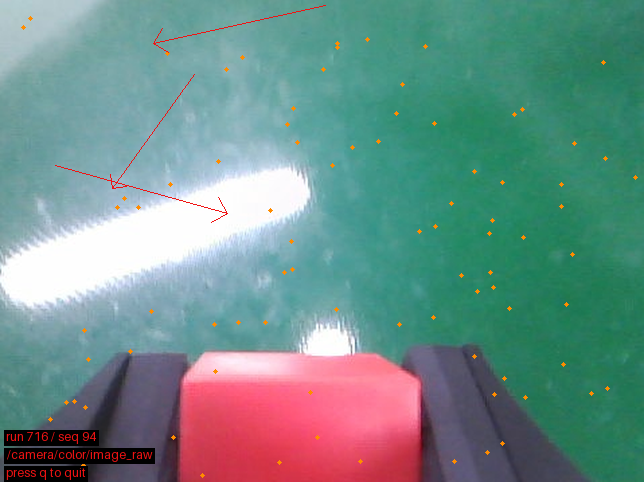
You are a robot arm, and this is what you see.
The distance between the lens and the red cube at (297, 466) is 96 mm.
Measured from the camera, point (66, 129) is 434 mm away.
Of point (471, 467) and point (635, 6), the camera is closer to point (471, 467).
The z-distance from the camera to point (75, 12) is 493 mm.
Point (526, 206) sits 407 mm from the camera.
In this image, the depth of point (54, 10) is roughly 494 mm.
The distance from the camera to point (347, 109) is 449 mm.
